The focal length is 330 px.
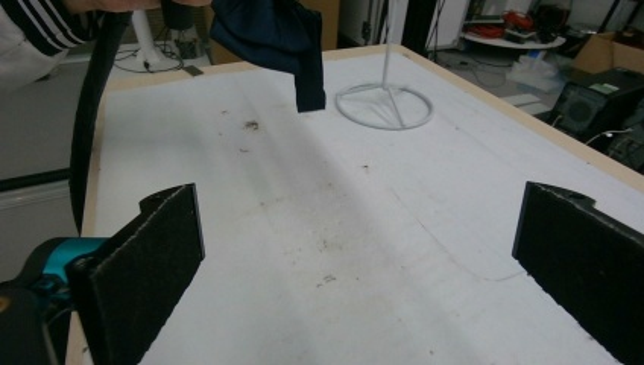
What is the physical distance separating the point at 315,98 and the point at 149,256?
0.15 meters

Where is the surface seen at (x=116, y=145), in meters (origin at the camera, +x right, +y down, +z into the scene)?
(-0.235, -0.043, 0.375)

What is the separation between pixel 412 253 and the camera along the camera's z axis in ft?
0.88

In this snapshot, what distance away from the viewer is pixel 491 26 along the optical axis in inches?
108.68

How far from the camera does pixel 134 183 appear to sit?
32.6cm

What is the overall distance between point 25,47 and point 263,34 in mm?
187

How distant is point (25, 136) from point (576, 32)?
3888 millimetres

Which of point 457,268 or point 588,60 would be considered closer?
point 457,268

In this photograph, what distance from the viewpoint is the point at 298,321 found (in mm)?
221

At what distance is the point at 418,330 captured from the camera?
0.718 feet

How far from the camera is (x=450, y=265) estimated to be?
0.26m

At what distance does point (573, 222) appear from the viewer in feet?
0.24

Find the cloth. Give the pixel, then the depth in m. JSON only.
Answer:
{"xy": [277, 38], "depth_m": 0.170}

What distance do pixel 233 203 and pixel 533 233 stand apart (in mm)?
263

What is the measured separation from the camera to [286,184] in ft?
1.08

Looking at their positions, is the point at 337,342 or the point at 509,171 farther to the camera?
the point at 509,171

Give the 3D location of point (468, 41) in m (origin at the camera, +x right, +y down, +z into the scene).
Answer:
(1.303, -1.250, 2.909)

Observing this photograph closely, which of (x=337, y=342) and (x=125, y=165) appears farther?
(x=125, y=165)
